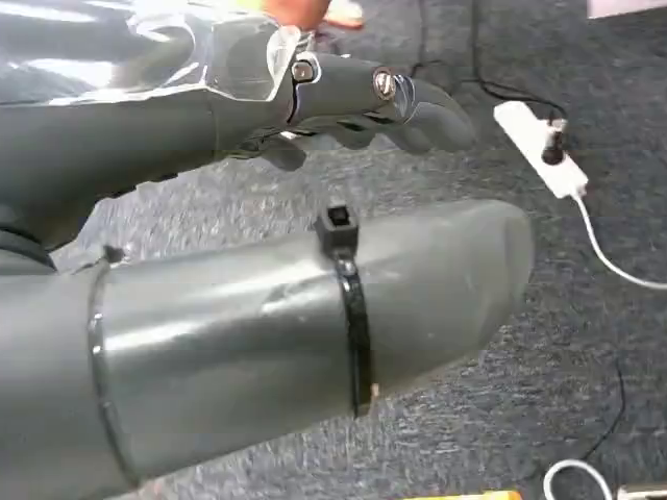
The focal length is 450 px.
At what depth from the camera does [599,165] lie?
659mm

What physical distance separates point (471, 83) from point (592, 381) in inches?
21.18

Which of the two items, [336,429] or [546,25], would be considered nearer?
[336,429]

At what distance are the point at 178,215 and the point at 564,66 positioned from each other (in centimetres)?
73.3

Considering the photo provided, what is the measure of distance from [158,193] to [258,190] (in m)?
0.199

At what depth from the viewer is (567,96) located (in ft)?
2.401

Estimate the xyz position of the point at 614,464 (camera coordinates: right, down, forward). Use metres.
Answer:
(0.322, 0.246, 0.486)

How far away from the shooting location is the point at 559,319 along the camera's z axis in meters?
0.574

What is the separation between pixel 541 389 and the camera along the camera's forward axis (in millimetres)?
543

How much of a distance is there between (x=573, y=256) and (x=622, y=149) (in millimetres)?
207

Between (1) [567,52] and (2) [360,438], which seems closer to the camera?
(2) [360,438]

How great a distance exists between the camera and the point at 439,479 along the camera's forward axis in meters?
0.527

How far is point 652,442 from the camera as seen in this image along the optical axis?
1.595ft

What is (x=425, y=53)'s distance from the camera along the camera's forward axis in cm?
85.5

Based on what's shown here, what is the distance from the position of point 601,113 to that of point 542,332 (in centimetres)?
39.3

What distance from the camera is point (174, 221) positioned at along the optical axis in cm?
80.7

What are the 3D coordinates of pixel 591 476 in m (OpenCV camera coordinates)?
(0.295, 0.259, 0.486)

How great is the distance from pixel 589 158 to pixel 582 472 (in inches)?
17.74

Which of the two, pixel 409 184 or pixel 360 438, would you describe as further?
pixel 409 184

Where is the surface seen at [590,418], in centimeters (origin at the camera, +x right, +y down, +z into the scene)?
(30.9, 20.3, 51.3)

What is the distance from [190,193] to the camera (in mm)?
827
